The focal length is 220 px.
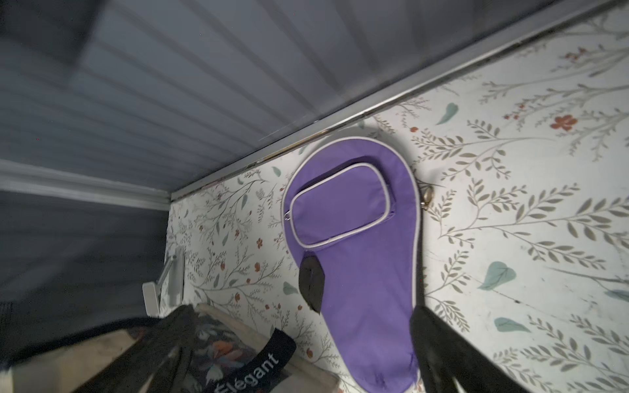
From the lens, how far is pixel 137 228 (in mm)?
638

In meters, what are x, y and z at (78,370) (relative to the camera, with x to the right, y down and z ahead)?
(-0.250, 0.183, 0.243)

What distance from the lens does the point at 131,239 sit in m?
0.623

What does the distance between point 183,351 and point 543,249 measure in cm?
27.8

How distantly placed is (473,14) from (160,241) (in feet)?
2.716

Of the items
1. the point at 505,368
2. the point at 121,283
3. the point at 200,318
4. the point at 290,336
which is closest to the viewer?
the point at 505,368

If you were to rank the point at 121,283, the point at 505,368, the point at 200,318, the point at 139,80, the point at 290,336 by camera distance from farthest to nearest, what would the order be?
the point at 121,283 → the point at 200,318 → the point at 290,336 → the point at 139,80 → the point at 505,368

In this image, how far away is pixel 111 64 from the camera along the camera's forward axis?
267 mm

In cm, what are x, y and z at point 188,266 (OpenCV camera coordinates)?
(-29.1, 16.8, 54.6)

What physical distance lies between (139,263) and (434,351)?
0.764 metres

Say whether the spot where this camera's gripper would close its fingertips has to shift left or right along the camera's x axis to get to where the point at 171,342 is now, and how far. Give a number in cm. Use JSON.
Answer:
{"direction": "left", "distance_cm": 4.9}

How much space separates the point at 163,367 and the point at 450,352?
3.89 inches

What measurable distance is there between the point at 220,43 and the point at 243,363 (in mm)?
370

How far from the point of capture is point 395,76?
0.310 metres

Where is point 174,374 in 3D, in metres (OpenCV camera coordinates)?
(-0.049, 0.064, 0.083)

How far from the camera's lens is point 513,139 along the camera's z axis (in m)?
0.219

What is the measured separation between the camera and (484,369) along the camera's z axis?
0.061 meters

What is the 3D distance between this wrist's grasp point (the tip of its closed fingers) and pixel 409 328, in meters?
0.047

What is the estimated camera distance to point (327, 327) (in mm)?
286

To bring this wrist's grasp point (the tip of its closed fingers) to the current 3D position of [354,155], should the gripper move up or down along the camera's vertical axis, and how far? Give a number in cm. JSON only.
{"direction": "up", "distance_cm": 9.9}

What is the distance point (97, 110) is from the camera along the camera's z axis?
33.9 centimetres

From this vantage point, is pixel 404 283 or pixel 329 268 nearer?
pixel 404 283

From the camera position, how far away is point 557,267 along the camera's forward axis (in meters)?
0.186

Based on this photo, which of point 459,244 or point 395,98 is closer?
point 459,244

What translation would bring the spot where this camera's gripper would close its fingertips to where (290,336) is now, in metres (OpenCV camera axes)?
(-0.024, 0.153, 0.243)

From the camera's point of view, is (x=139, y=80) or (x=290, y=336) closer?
(x=139, y=80)

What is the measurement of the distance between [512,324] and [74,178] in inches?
33.42
